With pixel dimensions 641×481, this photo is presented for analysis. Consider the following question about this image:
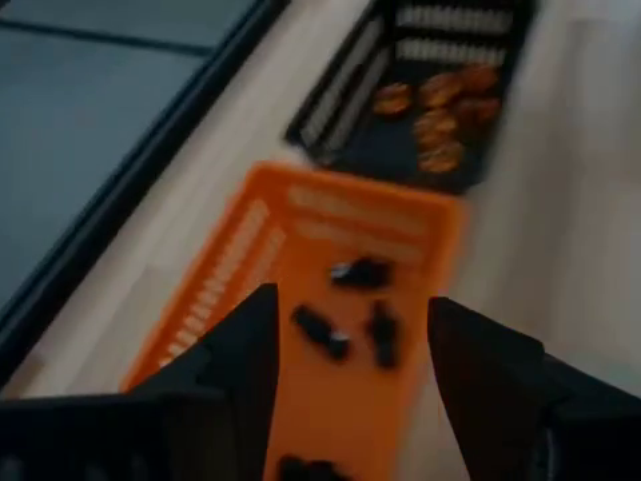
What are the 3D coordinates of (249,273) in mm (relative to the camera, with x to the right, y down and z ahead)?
(-39, 18, 240)

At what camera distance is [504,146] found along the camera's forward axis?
0.279 metres

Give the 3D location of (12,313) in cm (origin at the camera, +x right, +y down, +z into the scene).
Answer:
(-18.7, 4.4, 26.6)

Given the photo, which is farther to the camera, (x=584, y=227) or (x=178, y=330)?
(x=584, y=227)

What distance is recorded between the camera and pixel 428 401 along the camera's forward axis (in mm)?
206

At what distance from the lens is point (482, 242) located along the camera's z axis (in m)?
0.245

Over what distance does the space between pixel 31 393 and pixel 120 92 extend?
4.670 feet

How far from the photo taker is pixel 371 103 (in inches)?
12.52

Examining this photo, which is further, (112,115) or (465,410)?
(112,115)

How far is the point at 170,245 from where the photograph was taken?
29.3 centimetres

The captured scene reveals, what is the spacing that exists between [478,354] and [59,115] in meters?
1.709

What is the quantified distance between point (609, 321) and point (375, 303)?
11.6 cm

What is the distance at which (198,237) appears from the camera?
0.291 meters

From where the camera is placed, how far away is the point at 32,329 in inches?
10.59

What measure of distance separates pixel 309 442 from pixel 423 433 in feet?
0.179

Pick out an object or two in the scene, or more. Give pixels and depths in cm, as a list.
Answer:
- orange basket (243, 261): 23.5 cm
- black basket (338, 99): 28.3 cm

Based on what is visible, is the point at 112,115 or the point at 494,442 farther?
the point at 112,115

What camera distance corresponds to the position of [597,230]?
0.234 meters
